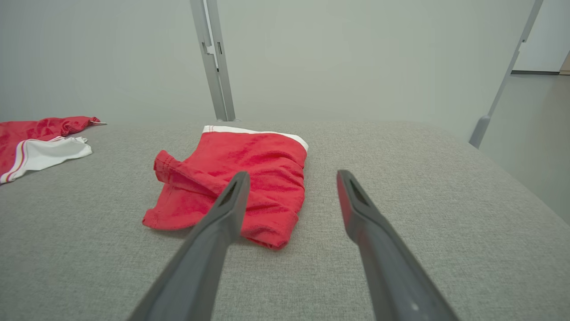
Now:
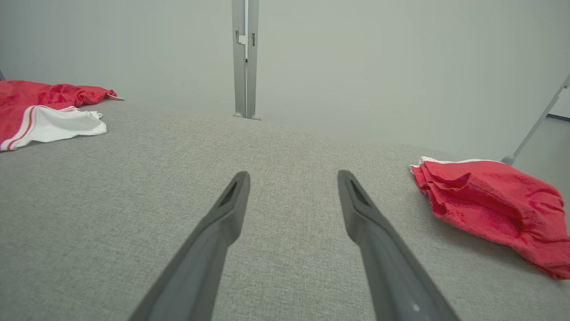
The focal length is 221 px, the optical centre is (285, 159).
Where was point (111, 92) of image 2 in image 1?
[94, 118]
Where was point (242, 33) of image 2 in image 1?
[208, 44]
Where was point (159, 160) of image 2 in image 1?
[139, 168]
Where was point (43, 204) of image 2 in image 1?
[43, 218]
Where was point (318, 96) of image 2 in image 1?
[291, 91]
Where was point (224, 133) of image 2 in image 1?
[198, 136]
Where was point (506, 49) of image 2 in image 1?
[457, 15]
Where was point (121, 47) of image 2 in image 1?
[99, 76]
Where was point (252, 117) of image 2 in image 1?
[233, 119]
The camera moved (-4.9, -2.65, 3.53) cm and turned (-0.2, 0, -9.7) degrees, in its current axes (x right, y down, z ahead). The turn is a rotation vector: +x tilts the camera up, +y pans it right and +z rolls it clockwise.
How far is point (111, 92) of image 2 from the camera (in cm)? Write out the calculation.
Same point in image 1: (94, 118)
Lens distortion: small
Without the rotation = (94, 118) rotated by (0.2, 0, 9.7) degrees = (104, 86)
Parallax in x = 104 − 111 = -7 px, too small to triangulate
Depth ≈ 52.5 cm
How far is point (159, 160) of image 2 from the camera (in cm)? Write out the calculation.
Same point in image 1: (139, 168)
Lens distortion: small
Without the rotation = (139, 168) rotated by (0.2, 0, 9.7) degrees = (140, 143)
Parallax in x = 140 − 159 = -19 px
Pixels from centre = 140 − 285 = -145 px
Depth = (focal length × move right − pixels from centre × move ahead) / parallax = (221 × (-4.9) − (-145) × 3.53) / (-19) = (-1082.9 − (-511.85)) / (-19) = -571.05 / (-19) = 30.1 cm
